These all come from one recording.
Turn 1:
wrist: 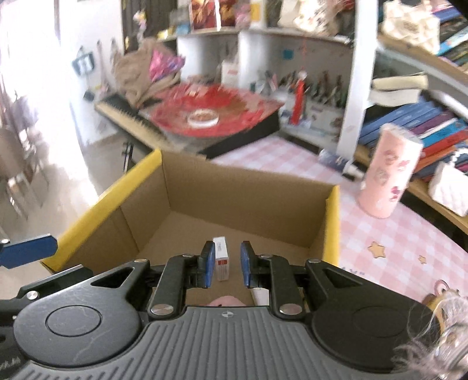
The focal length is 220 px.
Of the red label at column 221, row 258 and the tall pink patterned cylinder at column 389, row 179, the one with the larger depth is the tall pink patterned cylinder.
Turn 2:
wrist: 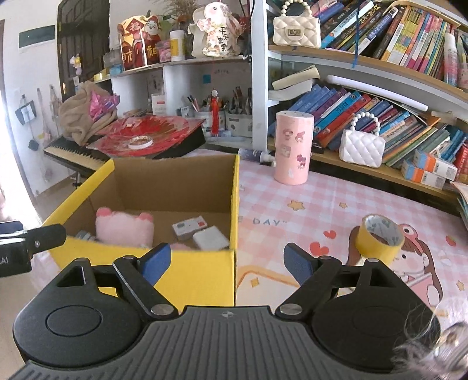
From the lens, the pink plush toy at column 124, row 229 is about 249 millimeters away.
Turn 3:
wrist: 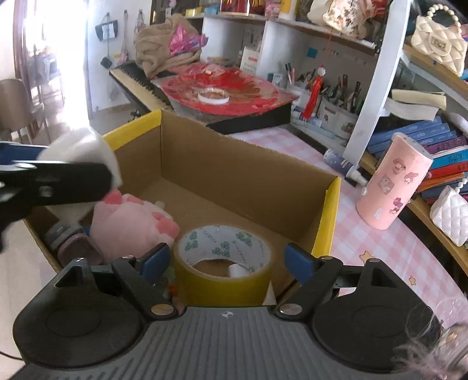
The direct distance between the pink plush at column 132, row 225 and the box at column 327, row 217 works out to 161 millimeters.
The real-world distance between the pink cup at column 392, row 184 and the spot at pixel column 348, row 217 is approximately 97 millimeters.
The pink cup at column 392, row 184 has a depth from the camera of 270 millimeters.
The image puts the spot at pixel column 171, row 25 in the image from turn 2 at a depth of 720 millimeters.
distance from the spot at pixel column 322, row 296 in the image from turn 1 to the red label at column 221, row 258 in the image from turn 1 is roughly 171 millimeters
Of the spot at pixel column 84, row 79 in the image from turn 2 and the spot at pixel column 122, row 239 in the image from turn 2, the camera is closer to the spot at pixel column 122, row 239 in the image from turn 2.
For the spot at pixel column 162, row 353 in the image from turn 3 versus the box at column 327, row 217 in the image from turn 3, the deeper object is the box at column 327, row 217 in the image from turn 3.
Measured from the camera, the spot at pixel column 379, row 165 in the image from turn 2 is 499 millimeters away.
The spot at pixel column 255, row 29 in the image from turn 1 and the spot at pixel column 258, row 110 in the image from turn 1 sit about 278 millimeters from each other.
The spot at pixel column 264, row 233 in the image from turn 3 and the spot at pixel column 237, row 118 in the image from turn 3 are 278 millimeters apart.
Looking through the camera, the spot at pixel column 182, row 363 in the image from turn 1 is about 36 millimeters away.
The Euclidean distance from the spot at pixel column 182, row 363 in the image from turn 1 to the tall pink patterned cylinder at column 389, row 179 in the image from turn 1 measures 381 millimeters.
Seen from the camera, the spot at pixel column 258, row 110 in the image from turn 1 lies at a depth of 539 millimeters.
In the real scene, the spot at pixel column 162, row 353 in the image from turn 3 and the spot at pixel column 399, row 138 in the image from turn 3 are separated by 367 millimeters, point to point.
